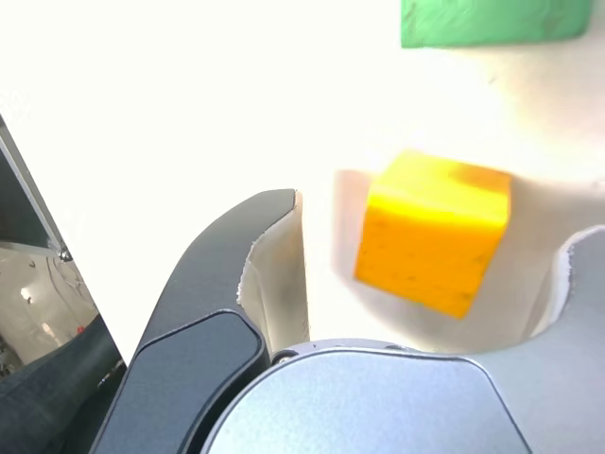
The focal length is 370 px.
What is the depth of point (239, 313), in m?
0.073
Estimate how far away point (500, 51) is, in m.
0.111
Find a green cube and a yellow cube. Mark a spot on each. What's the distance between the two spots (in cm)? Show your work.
Green cube: at (431, 23), depth ≈ 9.1 cm
Yellow cube: at (438, 212), depth ≈ 10.3 cm
Difference in the image plane ≈ 4.7 cm
Depth difference = 10.3 − 9.1 = 1.2 cm
Distance = √(difference in the image plane² + depth difference²) = √(4.7² + 1.2²) = 4.9 cm
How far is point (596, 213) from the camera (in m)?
0.118
